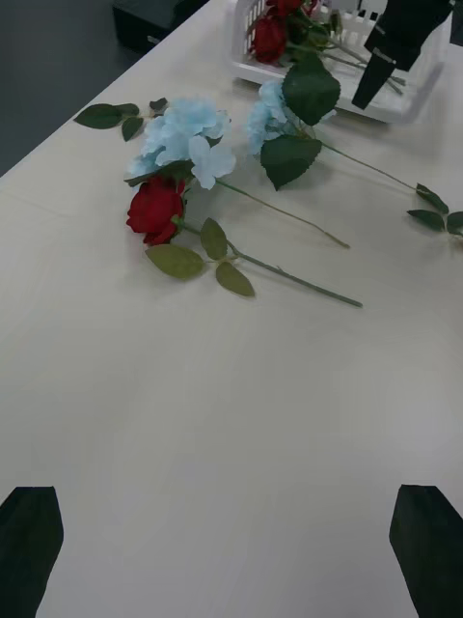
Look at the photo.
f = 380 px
- range to the surface at (99, 527) (m): 0.33
- range to the surface at (35, 23) (m): 2.20
- sensor-to-surface at (41, 50) distance (m): 2.07
- 3D dist the surface at (43, 57) to the surface at (35, 23) (m): 0.37
- the surface at (217, 450) camera distance (m): 0.37
- nearer of the surface at (316, 336) and the surface at (68, 140): surface at (316, 336)
- depth of the surface at (43, 57) (m): 2.04
- d(the surface at (217, 450), the surface at (68, 140)) (m): 0.51
